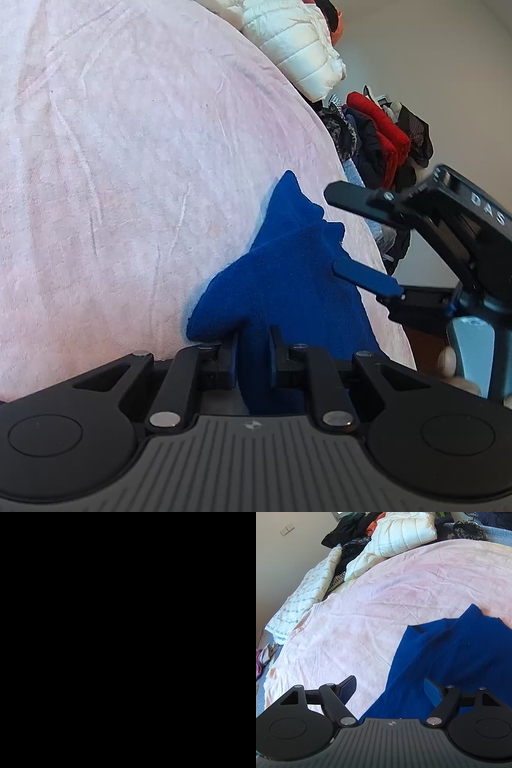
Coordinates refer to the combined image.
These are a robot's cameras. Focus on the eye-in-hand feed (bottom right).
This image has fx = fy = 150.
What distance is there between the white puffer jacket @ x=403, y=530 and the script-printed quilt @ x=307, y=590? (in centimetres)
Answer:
58.1 centimetres
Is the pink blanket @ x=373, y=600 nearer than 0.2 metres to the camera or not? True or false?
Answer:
false
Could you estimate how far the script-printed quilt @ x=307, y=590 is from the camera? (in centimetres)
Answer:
70.4 centimetres
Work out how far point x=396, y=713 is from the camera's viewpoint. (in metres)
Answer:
0.169 metres
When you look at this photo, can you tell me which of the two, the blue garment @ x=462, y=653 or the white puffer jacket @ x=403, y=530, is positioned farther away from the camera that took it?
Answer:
the white puffer jacket
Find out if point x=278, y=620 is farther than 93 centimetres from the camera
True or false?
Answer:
false
